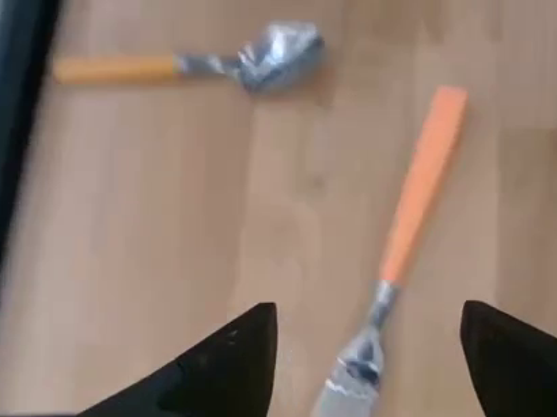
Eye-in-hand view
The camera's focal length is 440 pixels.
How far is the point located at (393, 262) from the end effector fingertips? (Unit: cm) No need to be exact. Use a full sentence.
The straight-line distance between the gripper tips and the point located at (393, 262) is 13 cm.
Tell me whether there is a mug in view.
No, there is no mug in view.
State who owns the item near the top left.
Can't tell from the photo.
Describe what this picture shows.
A slightly blurry view of two silvery utensils with orange handles lying on a light wooden surface, with black gripper fingers at the bottom and a dark edge on the left.
